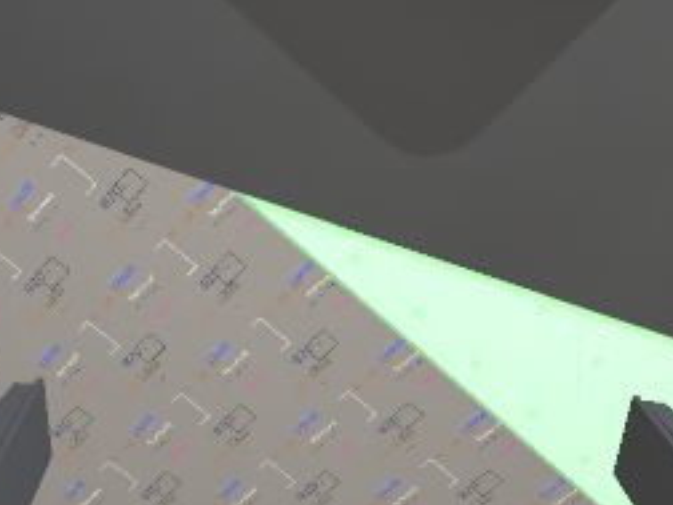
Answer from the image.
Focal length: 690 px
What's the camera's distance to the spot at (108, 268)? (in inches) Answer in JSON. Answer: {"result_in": 43.0}
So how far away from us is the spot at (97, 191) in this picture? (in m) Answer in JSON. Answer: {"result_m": 1.038}
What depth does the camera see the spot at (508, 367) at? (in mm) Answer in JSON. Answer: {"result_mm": 224}
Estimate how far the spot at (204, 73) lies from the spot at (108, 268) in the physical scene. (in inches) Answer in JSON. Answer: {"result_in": 38.5}
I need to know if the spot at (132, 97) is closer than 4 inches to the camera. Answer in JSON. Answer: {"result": false}
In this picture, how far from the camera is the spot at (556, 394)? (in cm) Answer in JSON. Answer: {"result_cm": 22.9}
